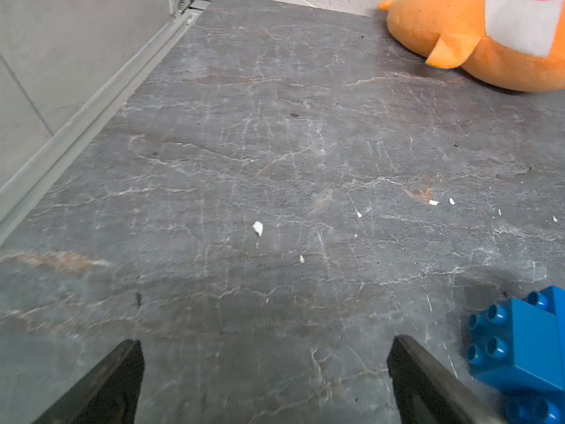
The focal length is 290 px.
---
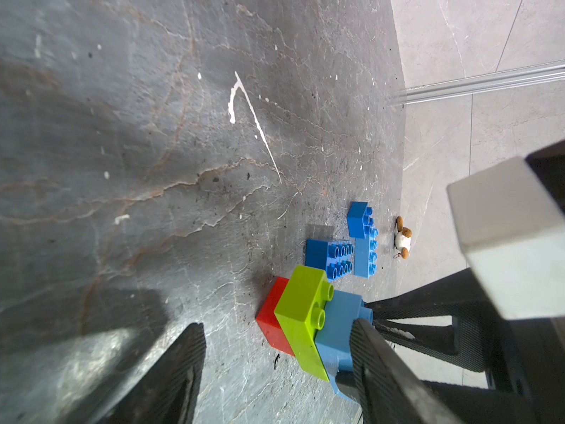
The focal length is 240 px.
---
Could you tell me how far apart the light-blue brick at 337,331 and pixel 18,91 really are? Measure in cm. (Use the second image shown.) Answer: 15.0cm
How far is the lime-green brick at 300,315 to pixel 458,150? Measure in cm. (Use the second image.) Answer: 82.9cm
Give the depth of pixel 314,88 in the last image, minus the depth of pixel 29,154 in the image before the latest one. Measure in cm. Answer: -5.6cm
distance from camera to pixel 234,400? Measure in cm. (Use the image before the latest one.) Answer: 14.1cm
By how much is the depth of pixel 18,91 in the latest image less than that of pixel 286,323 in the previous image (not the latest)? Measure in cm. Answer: 10.3cm
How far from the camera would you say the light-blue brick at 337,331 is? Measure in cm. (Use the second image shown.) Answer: 13.0cm
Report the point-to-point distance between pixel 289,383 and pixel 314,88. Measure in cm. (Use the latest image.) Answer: 22.3cm
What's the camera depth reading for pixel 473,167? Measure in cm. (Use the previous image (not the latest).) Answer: 23.8cm
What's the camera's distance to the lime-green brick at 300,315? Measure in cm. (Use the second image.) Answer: 12.6cm
